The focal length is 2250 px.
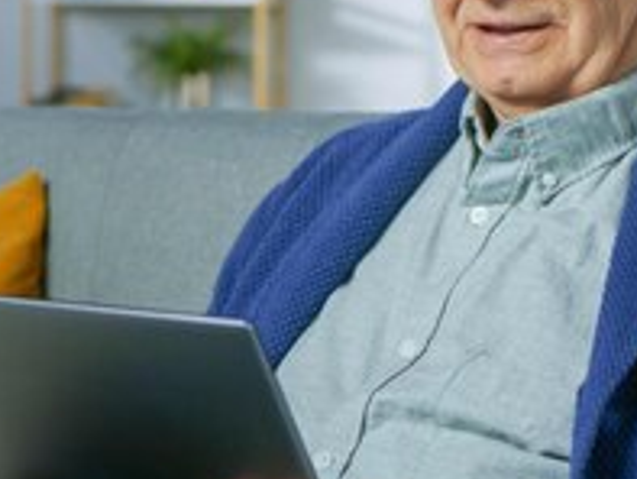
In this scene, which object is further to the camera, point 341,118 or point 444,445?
point 341,118

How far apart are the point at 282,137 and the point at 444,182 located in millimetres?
316

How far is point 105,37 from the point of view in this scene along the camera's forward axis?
6381 millimetres

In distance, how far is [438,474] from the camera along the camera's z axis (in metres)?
1.48

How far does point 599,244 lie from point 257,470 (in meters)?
0.43

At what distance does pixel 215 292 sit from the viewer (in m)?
1.79

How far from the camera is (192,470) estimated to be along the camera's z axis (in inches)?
47.5

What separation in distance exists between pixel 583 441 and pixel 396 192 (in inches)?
14.1

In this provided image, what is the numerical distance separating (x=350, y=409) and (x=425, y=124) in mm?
258

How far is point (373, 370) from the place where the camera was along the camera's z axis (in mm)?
1588

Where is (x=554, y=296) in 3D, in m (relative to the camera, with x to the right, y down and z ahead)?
(0.16, 0.04, 1.49)

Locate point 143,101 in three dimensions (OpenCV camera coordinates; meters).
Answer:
(-0.50, -0.39, 6.37)

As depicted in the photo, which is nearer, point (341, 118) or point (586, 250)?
point (586, 250)

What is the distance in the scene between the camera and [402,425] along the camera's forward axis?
1.52m

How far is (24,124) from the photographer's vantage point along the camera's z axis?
2.17 meters

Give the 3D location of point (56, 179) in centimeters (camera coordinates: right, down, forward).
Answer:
(-25, -6, 210)

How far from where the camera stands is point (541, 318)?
1487mm

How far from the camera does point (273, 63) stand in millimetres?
6255

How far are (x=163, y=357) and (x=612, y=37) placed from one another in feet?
1.70

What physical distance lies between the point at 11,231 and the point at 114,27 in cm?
437
